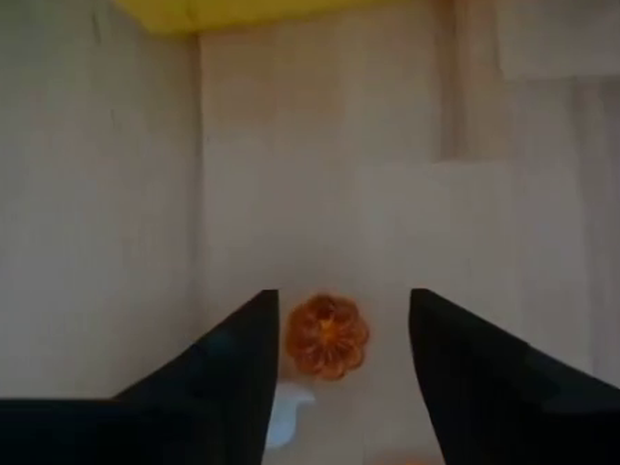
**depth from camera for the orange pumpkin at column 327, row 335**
12.6cm

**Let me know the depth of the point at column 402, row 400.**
12.9cm

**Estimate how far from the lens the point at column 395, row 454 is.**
12.7cm

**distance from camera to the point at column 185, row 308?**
12.6cm

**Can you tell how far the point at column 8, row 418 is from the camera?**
3.5cm

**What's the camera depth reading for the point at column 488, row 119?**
13.9cm

